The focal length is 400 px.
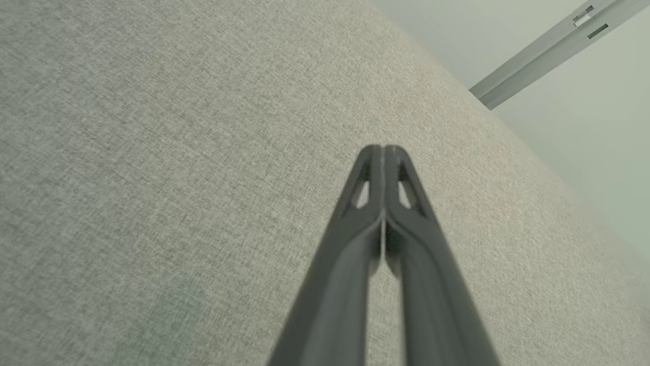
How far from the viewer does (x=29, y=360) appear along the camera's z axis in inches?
5.11

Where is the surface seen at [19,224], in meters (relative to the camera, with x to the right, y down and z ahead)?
(-0.101, 0.013, 0.140)

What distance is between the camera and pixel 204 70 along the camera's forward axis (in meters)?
0.206

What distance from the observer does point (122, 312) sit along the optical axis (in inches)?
5.78

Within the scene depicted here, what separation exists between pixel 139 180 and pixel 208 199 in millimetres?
28

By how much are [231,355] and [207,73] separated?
13.3 centimetres

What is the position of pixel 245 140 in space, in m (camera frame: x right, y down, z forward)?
(-0.040, -0.022, 0.202)

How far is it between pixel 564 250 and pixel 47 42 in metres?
0.407

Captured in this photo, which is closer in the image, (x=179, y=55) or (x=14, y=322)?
(x=14, y=322)

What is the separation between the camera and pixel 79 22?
0.588 feet

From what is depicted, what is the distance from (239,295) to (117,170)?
0.070 metres

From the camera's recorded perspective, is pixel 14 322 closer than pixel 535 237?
Yes

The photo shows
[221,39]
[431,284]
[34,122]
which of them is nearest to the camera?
[431,284]

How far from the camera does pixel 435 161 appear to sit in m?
0.292

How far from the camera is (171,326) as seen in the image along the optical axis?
15.4 cm

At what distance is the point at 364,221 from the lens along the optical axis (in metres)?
0.077

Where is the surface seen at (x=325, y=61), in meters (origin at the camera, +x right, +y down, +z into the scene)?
(0.000, -0.086, 0.270)

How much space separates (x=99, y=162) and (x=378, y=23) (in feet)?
0.922

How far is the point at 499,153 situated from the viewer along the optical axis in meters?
0.376

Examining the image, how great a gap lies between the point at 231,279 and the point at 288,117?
0.095 metres

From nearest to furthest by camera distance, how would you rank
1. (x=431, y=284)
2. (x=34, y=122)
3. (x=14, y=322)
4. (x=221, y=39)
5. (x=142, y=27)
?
(x=431, y=284)
(x=14, y=322)
(x=34, y=122)
(x=142, y=27)
(x=221, y=39)

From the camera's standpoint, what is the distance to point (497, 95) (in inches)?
28.70

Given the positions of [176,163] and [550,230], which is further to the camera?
[550,230]
